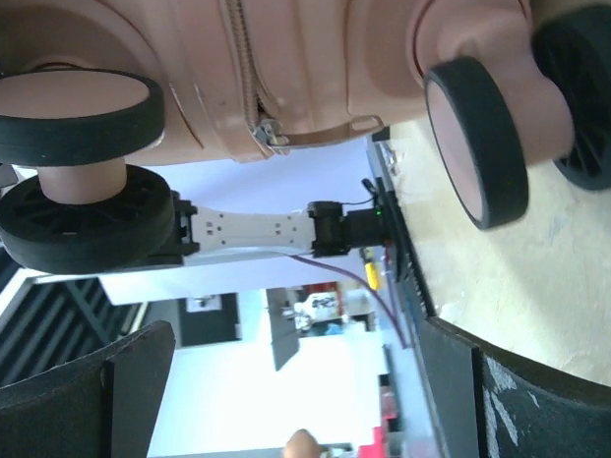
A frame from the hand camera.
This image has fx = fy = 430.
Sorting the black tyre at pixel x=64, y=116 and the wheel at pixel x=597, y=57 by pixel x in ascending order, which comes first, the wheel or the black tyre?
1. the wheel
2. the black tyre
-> 2
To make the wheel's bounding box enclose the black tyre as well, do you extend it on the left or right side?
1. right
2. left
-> 2
